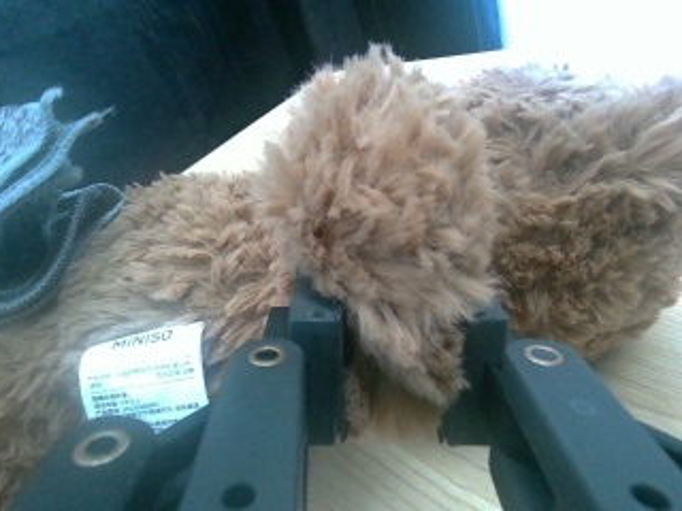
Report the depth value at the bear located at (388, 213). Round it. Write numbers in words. three inches
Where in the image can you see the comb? can't see any comb
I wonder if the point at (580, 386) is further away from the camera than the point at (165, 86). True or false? false
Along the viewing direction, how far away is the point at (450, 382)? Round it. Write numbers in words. three inches
